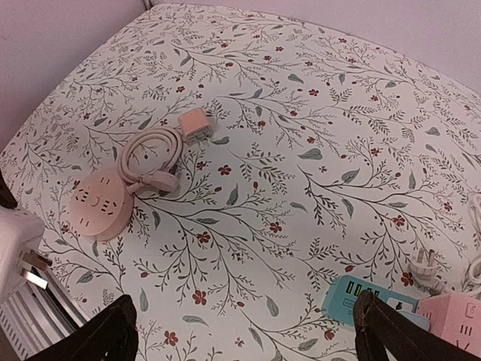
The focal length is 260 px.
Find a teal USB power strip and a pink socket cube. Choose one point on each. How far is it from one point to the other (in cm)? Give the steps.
Teal USB power strip: pixel (344, 289), depth ≈ 23.1 cm
Pink socket cube: pixel (196, 127), depth ≈ 35.6 cm
Offset across the image ≈ 25.2 cm
Depth offset = 35.6 - 23.1 = 12.5 cm
Straight-line distance = √(offset across the image² + depth offset²) = √(25.2² + 12.5²) = 28.1 cm
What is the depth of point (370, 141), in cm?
34.3
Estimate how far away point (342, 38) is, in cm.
47.1
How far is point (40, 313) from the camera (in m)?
0.27
